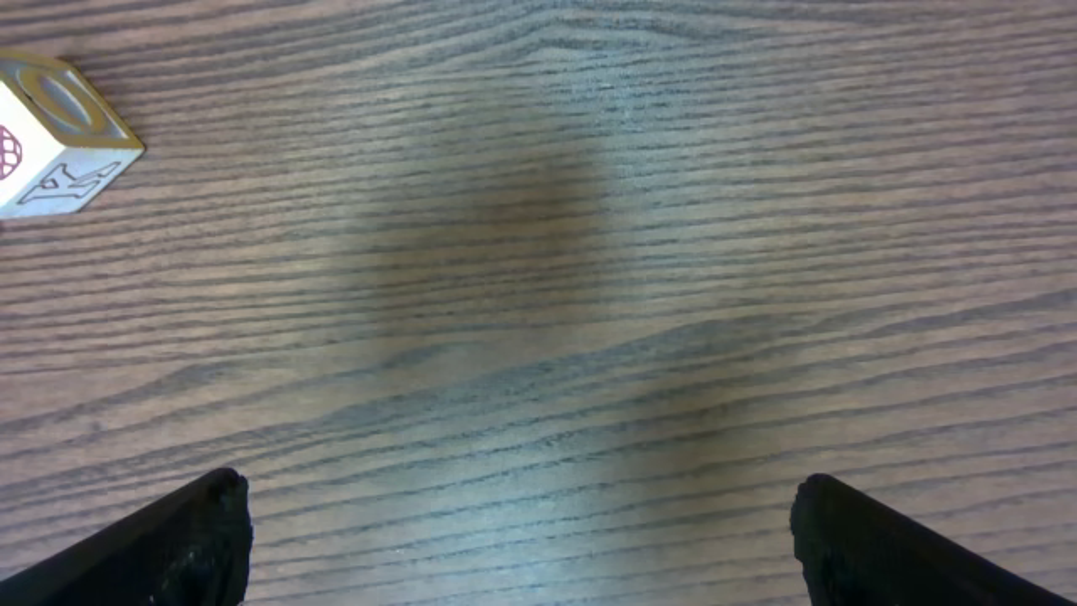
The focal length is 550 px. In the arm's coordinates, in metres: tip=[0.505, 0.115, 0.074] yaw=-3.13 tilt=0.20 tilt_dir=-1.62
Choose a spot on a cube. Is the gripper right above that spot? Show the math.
Cube: pixel (69, 143)
Spot straight below the gripper: (531, 358)
Offset right in the image ≈ -0.111 m
Offset up in the image ≈ 0.063 m
Image right, in the arm's axes = (cos(yaw), sin(yaw)) = (cos(-3.13), sin(-3.13)) = (-1.000, -0.012)
Image up, in the arm's axes = (-sin(yaw), cos(yaw)) = (0.012, -1.000)
Move = offset right * image right + offset up * image up = -0.111 * (-1.000, -0.012) + 0.063 * (0.012, -1.000) = (0.112, -0.062) m
New position = tip + move = (0.505, 0.115) + (0.112, -0.062) = (0.617, 0.053) m
Length of the move = sqrt(0.112^2 + (-0.062)^2) = 0.128 m
Lined up (within 0.02 m)? 0.128 >= 0.02, so no
